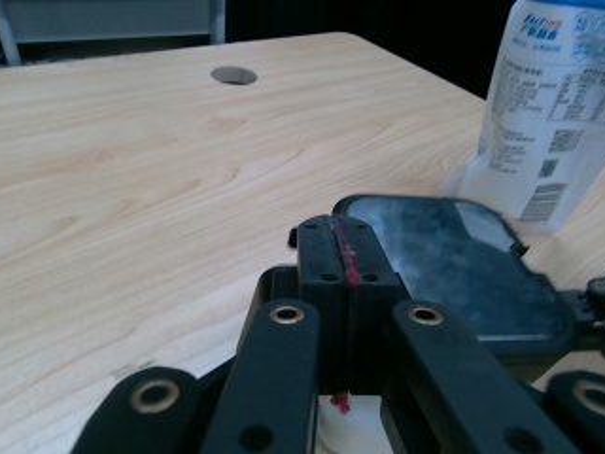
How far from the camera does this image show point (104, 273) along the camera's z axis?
0.222 m

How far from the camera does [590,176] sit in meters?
0.276

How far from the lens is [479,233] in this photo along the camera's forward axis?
0.164m

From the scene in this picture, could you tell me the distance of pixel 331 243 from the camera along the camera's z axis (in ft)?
0.319

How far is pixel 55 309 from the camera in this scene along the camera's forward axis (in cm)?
20.0

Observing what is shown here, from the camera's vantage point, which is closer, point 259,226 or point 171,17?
point 259,226

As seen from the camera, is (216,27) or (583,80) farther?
(216,27)

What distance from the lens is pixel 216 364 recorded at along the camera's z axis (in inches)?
7.59

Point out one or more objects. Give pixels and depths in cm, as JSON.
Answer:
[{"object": "black lid", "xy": [460, 271], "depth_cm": 14.1}]

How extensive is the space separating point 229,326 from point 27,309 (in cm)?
10.0

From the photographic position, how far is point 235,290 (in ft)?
0.745

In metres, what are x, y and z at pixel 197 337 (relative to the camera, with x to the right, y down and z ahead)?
(-0.052, 0.055, 0.202)

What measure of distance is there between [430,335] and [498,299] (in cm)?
7.4

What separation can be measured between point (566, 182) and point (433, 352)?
0.884 feet

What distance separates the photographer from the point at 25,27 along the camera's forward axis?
128.7 cm

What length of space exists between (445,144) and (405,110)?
6.9 cm

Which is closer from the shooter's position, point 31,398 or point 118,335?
point 31,398

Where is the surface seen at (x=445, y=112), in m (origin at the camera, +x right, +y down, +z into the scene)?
(0.155, -0.125, 0.451)
